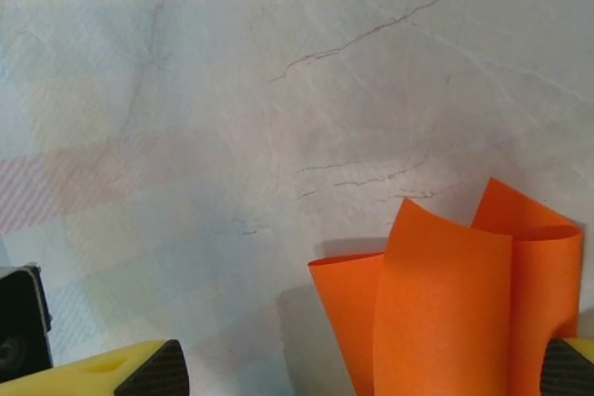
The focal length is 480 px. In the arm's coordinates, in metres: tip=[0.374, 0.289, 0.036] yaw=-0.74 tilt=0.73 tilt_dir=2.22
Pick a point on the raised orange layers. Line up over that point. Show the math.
Raised orange layers: pixel (461, 315)
Spot straight below the gripper: (373, 356)
Error right in the image ≈ 0.016 m
Error up in the image ≈ 0.015 m
Image right, in the arm's axes = (cos(yaw), sin(yaw)) = (cos(-0.74), sin(-0.74)) = (0.738, -0.674)
Image up, in the arm's axes = (-sin(yaw), cos(yaw)) = (0.674, 0.738)
Move = error right × image right + error up × image up = 0.016 × (0.738, -0.674) + 0.015 × (0.674, 0.738) = (0.022, 0.000) m
Target = tip + move = (0.374, 0.289) + (0.022, 0.000) = (0.396, 0.289) m
Length of the move = √(0.022² + 0.000²) = 0.022 m
Lined up to begin with (within 0.02 m)? 0.022 ≥ 0.02, so no
